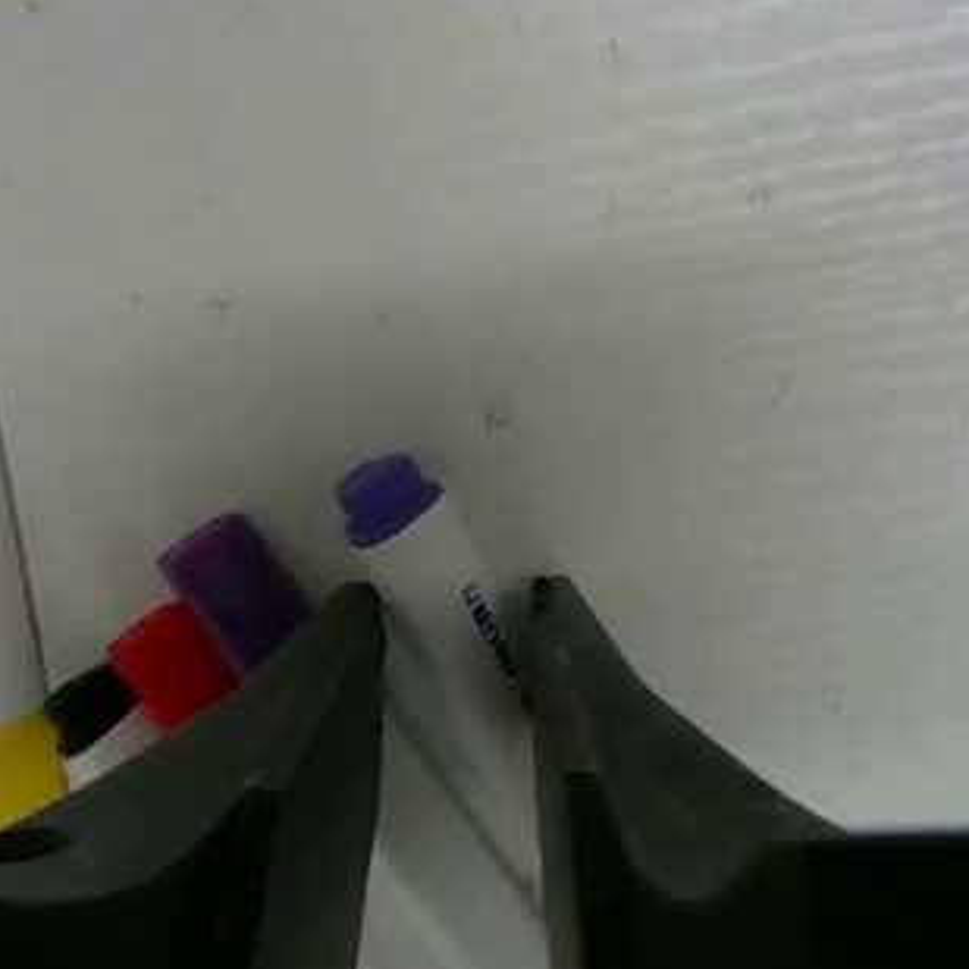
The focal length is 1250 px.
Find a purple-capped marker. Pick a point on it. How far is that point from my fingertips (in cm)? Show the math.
Where the fingertips would meet: at (458, 608), depth ≈ 14.9 cm
Purple-capped marker: at (221, 566), depth ≈ 14.4 cm
Forward = object depth − fingertip depth = 14.4 − 14.9 = -0.5 cm
Right of the fingertips ≈ -2.7 cm
Down from the fingertips ≈ -0.5 cm
Total distance = √(forward² + right² + down²) = √((-0.5)² + (-2.7)² + (-0.5)²) = 2.8 cm
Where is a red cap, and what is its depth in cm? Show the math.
Position in the image: (164, 656)
Edge pixels: (136, 693), (207, 637)
Size in the image = √((207 − 136)² + (693 − 637)²) = 90 px
Actual size ≈ 1.1 cm
Distance = focal length × actual size ÷ size in the image = 1250 × 1.1 ÷ 90 = 15.3 cm
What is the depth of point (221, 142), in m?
0.134
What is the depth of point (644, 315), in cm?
13.5
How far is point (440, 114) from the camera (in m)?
0.131
